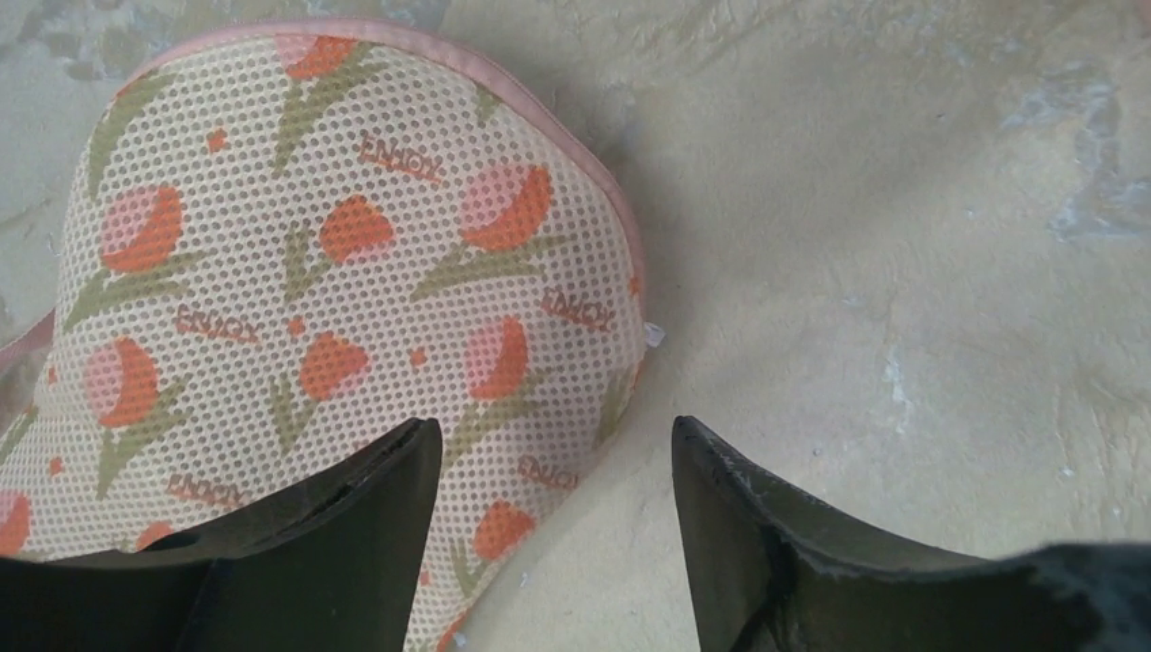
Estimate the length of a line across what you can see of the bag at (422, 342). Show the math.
Physical size ≈ 17.1 cm
Edge pixels: (62, 257), (630, 391)
Apparent size = sqrt((630 - 62)^2 + (391 - 257)^2) = 584 px
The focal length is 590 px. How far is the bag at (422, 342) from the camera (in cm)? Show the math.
Depth = focal length * physical size / apparent size = 590 * 17.1 / 584 = 17.3 cm
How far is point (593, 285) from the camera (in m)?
0.168
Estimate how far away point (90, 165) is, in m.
0.163
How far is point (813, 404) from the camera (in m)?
0.200
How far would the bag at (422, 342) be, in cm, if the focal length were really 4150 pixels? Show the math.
Depth = focal length * physical size / apparent size = 4150 * 17.1 / 584 = 121.5 cm
